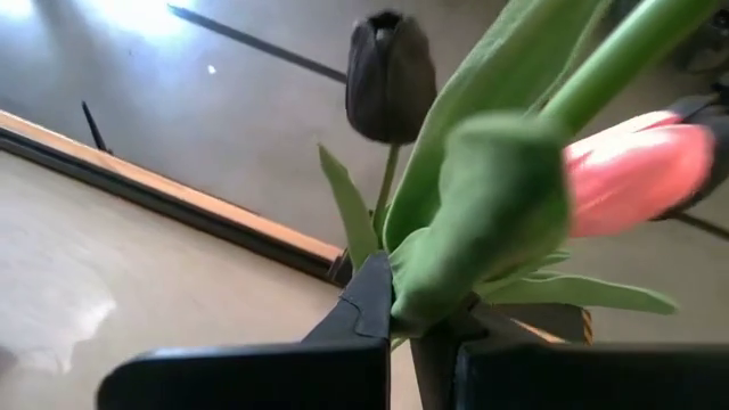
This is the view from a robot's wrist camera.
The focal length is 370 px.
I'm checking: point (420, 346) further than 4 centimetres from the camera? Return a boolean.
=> true
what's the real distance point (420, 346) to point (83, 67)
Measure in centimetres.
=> 207.6 centimetres
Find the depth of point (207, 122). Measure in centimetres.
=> 158.4 centimetres
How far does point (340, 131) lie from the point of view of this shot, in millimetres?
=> 1705 millimetres
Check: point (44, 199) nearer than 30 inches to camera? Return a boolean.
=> true
